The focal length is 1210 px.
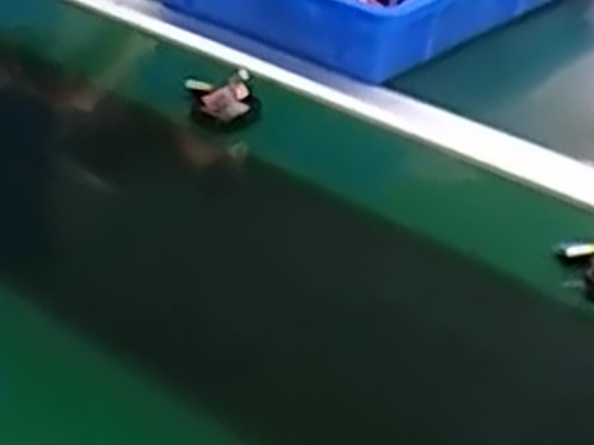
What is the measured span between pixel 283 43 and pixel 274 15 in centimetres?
2.2

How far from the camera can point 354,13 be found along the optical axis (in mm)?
827

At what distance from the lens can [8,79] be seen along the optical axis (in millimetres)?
1308

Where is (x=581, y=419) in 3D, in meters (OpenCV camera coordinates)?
(0.148, 0.104, 0.679)

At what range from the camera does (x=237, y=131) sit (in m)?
0.81

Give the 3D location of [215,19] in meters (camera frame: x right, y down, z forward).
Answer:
(-0.062, -0.154, 0.915)

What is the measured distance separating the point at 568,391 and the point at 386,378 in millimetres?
99

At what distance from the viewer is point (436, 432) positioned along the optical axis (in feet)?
2.30

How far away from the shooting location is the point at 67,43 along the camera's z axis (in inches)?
45.04

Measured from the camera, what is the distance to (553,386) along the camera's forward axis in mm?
682

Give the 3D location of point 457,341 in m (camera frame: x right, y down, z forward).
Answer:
(0.088, 0.067, 0.710)

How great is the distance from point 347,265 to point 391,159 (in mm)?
96

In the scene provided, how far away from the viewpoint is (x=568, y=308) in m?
0.69

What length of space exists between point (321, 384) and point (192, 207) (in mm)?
768

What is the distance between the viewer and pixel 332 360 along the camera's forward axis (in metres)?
0.73

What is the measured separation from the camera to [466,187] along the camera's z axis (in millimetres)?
781
